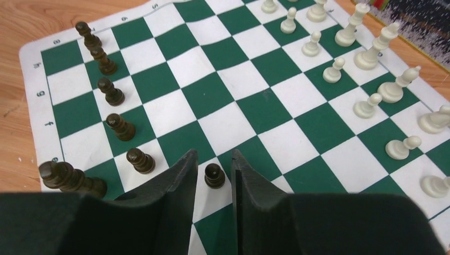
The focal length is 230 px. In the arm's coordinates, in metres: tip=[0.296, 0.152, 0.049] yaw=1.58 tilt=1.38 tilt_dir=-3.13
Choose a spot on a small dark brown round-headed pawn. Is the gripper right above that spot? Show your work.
Small dark brown round-headed pawn: pixel (214, 175)
Where the gripper would land: (214, 165)
Error right in the image ~ 0.000 m
Error up in the image ~ -0.006 m
Image right, in the arm's axes = (cos(yaw), sin(yaw)) = (cos(1.58), sin(1.58)) = (-0.009, 1.000)
Image up, in the arm's axes = (-sin(yaw), cos(yaw)) = (-1.000, -0.009)
Move = error right * image right + error up * image up = 0.000 * (-0.009, 1.000) + (-0.006) * (-1.000, -0.009) = (0.006, 0.000) m
New position = tip + move = (0.296, 0.152) + (0.006, 0.000) = (0.302, 0.152) m
Length of the move = sqrt(0.006**2 + 0.000**2) = 0.006 m
Lined up (within 0.02 m)? 0.006 < 0.02, so yes
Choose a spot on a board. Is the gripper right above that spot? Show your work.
Board: pixel (221, 83)
Where the gripper would land: (214, 165)
Error right in the image ~ 0.004 m
Error up in the image ~ 0.083 m
Image right, in the arm's axes = (cos(yaw), sin(yaw)) = (cos(1.58), sin(1.58)) = (-0.009, 1.000)
Image up, in the arm's axes = (-sin(yaw), cos(yaw)) = (-1.000, -0.009)
Move = error right * image right + error up * image up = 0.004 * (-0.009, 1.000) + 0.083 * (-1.000, -0.009) = (-0.083, 0.003) m
New position = tip + move = (0.296, 0.152) + (-0.083, 0.003) = (0.213, 0.155) m
Length of the move = sqrt((-0.083)**2 + 0.003**2) = 0.083 m
Lined up (within 0.02 m)? 0.083 >= 0.02, so no
